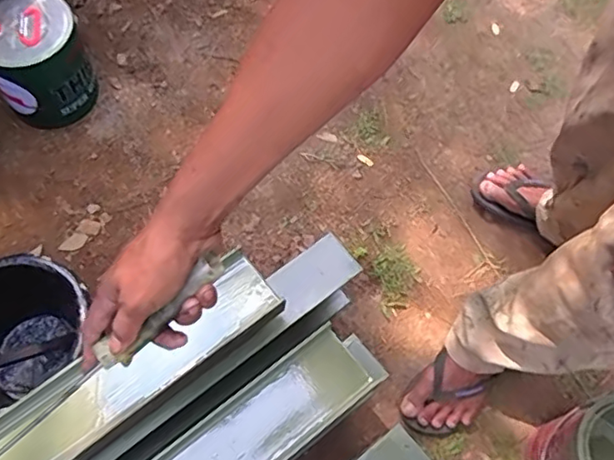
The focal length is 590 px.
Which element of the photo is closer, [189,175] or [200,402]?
[189,175]

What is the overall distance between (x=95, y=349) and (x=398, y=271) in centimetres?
70.5

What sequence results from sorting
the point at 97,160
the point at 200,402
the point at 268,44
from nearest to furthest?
the point at 268,44 < the point at 200,402 < the point at 97,160

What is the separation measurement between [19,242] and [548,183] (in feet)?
3.312

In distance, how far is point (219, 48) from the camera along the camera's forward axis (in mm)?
1320

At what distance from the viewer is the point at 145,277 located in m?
0.456

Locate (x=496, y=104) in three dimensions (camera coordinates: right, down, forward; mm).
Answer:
(409, -272, 1323)

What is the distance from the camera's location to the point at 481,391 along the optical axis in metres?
0.992

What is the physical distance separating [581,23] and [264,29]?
1.299 metres

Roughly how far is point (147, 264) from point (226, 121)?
0.417 ft

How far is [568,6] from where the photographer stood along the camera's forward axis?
147.9 cm

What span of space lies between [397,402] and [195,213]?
667 millimetres

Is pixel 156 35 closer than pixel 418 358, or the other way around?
pixel 418 358

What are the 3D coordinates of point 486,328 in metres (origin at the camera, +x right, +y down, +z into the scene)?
(0.279, 0.156, 0.943)

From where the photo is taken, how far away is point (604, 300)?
27.66 inches

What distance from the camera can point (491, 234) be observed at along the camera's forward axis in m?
1.168

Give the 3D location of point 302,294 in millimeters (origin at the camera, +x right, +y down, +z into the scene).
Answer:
(-8, 93, 837)

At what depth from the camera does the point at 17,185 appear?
3.727 feet

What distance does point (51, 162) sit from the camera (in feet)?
3.807

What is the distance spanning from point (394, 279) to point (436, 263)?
9.4 centimetres

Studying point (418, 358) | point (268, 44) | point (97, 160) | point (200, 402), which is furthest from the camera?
point (97, 160)

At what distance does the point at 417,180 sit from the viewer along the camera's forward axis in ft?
3.984
